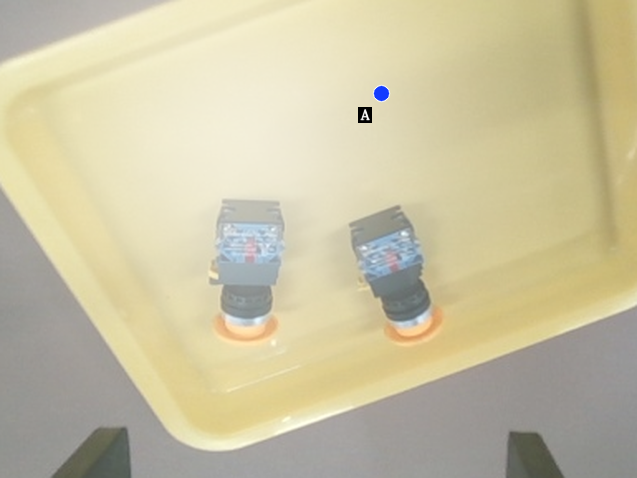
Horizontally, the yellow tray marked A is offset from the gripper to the right.
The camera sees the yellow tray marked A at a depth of 14 inches.
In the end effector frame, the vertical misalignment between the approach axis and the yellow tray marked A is 4 inches up.
